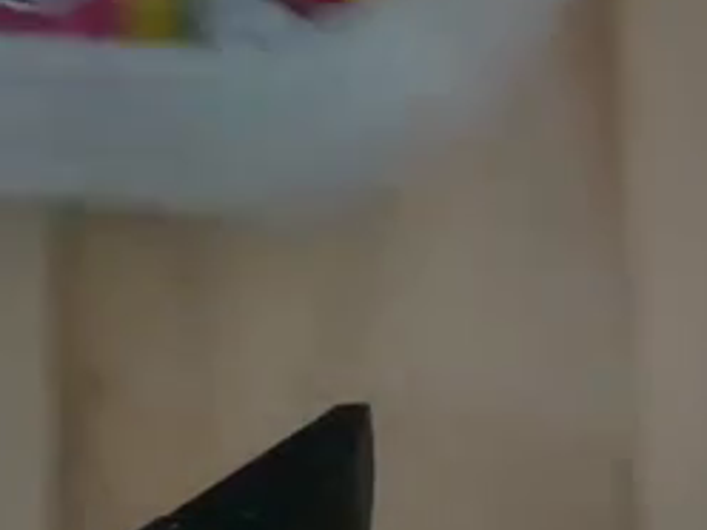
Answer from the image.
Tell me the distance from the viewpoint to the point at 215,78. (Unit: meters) Approximately 0.231 meters.
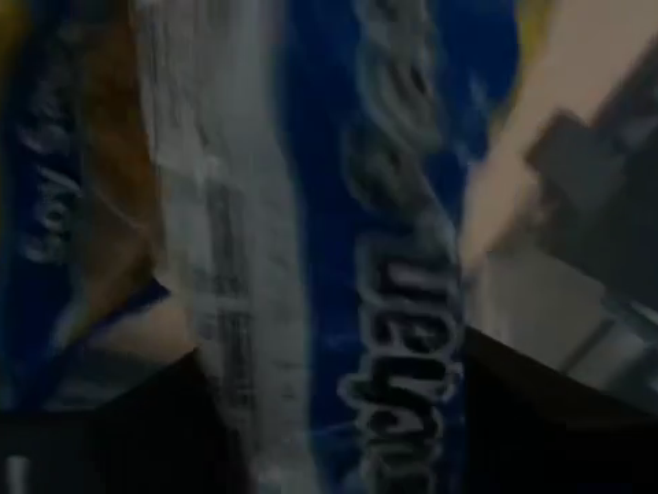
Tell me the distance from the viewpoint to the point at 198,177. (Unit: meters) Approximately 0.065 meters.
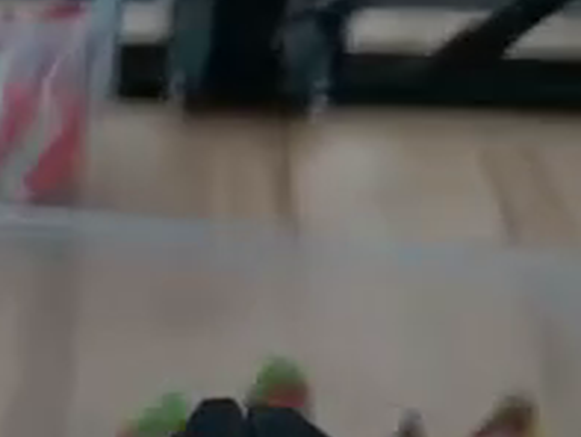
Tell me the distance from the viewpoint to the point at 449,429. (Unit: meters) Approximately 0.470 meters.
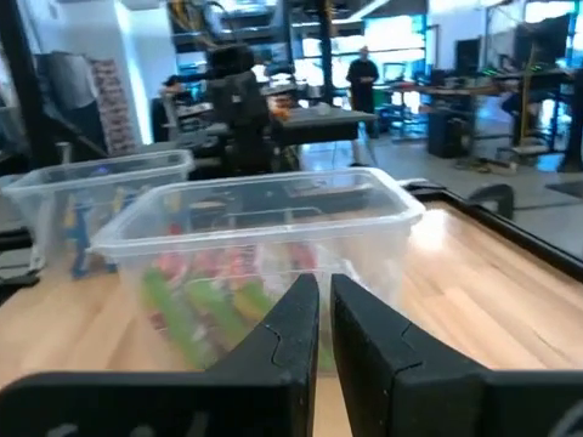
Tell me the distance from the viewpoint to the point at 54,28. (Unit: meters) Approximately 5.078 meters.
